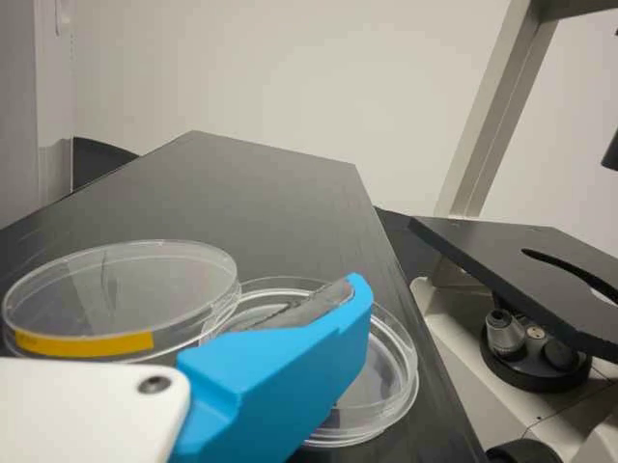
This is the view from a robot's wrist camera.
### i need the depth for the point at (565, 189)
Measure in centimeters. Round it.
95 cm

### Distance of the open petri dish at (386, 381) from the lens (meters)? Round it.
0.19 m

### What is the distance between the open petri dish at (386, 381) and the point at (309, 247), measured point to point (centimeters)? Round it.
14 cm

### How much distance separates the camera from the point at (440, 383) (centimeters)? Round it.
19 cm

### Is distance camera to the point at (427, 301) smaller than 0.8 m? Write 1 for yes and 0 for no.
1

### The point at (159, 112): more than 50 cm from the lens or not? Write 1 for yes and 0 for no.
1

